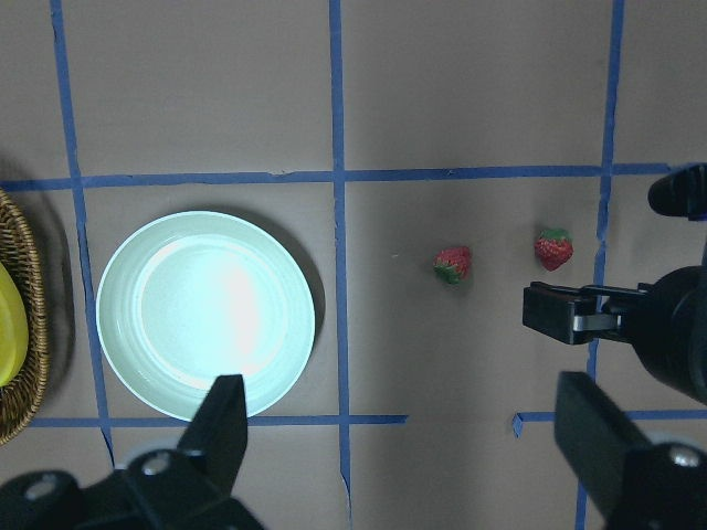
- After a vertical flip (top swapped with bottom), which half of the image would the strawberry near [554, 248] be in, right or left? Answer in JSON.
- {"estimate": "right"}
- Is the gripper's right side, from the camera's view, the side facing the strawberry near [554, 248]? Answer in JSON.
- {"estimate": "yes"}
